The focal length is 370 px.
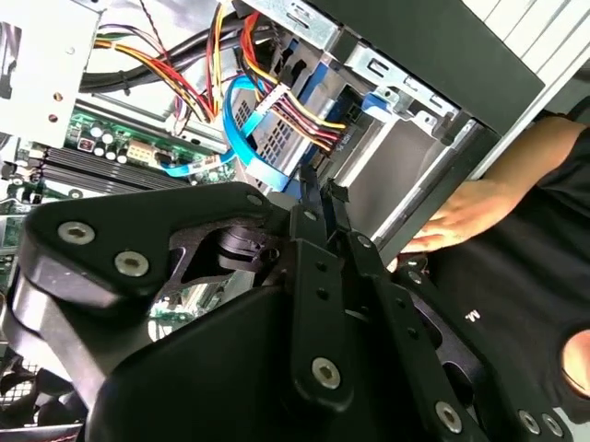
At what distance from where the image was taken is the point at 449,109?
0.207 metres

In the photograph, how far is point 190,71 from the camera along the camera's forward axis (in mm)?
284

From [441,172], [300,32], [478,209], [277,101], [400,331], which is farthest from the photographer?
[478,209]

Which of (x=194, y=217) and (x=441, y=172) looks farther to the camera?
(x=441, y=172)

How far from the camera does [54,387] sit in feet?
1.093

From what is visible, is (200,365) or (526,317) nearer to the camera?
(200,365)

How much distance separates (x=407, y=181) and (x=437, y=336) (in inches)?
6.39

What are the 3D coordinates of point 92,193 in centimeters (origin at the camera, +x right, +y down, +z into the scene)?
(-18.8, -2.4, 33.8)

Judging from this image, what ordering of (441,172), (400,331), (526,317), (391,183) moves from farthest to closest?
(526,317), (391,183), (441,172), (400,331)

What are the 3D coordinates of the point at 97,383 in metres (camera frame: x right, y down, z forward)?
(-0.033, 0.028, 0.062)

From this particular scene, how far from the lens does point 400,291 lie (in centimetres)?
9.9

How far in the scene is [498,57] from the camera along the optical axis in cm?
18.9

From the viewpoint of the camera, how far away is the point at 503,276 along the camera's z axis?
22.54 inches

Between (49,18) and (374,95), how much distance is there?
0.150 meters

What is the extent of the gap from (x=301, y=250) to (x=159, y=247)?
35 millimetres

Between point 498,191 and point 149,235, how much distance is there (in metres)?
0.540

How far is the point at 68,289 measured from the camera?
0.065 meters

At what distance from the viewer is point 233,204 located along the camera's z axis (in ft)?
0.339

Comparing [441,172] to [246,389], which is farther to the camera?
[441,172]

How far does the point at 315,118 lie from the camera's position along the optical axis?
0.635 feet

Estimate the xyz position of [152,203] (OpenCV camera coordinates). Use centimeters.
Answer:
(-3.4, -0.4, 8.7)

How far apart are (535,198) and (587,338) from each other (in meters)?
0.215

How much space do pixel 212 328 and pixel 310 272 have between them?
28 millimetres
